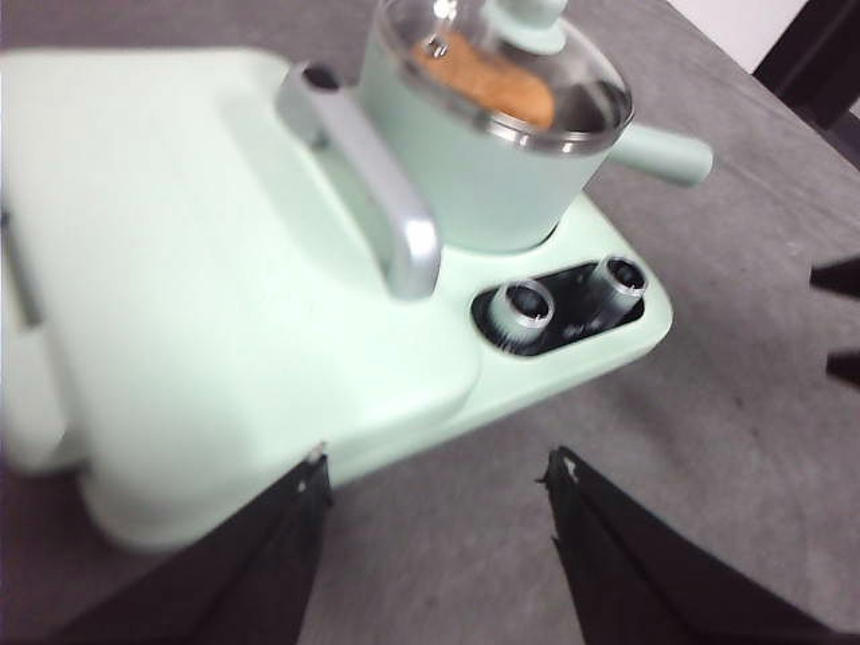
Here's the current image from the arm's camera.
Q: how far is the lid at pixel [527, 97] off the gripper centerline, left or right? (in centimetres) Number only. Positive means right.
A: +4.9
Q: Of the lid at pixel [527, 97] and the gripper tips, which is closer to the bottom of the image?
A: the gripper tips
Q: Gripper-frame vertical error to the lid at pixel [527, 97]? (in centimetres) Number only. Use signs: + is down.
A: -7.0
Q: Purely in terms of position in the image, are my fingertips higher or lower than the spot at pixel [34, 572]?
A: higher
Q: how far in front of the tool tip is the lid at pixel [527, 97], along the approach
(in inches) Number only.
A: 10.7
